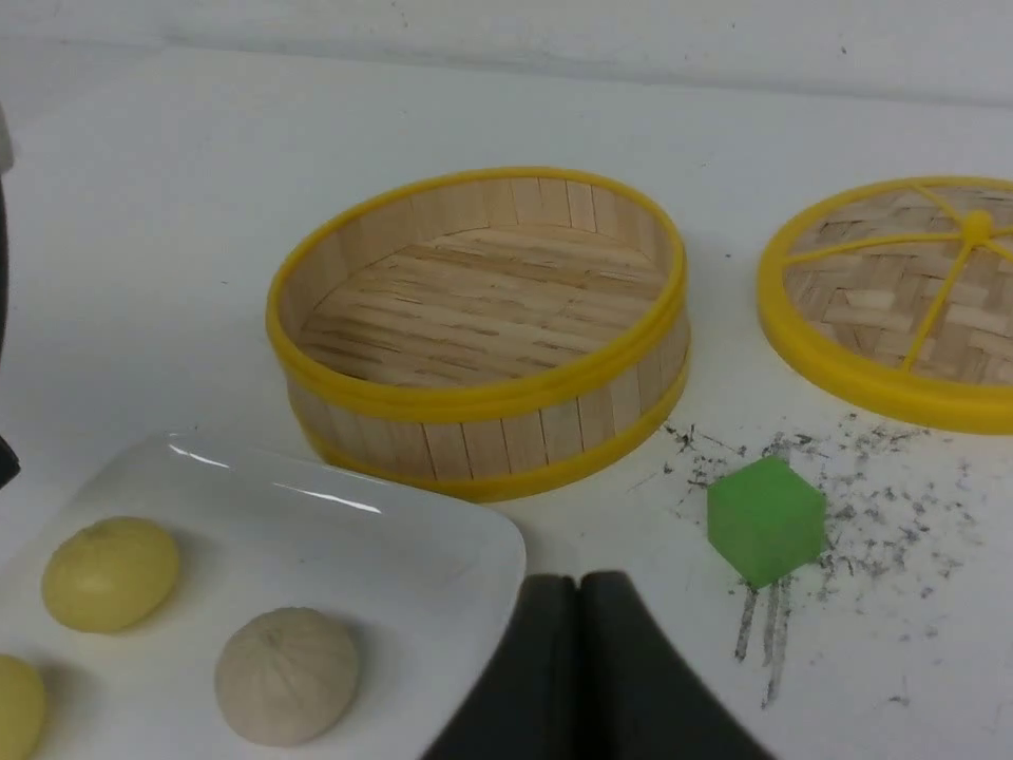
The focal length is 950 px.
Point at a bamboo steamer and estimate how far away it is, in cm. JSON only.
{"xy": [480, 320], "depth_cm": 52.2}
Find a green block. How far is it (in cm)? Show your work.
Pixel: (766, 508)
Endpoints: (715, 547), (820, 491)
Size in the image = √((820 − 715)² + (547 − 491)²) = 119 px
Actual size ≈ 4.9 cm
Depth = focal length × actual size ÷ size in the image = 950 × 4.9 ÷ 119 = 39.1 cm
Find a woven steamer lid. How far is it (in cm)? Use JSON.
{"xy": [982, 299], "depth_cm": 47.2}
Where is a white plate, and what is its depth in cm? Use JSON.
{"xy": [302, 534], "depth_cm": 44.3}
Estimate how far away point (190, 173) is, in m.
0.791
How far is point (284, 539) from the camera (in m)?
0.442
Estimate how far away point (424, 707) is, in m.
0.363
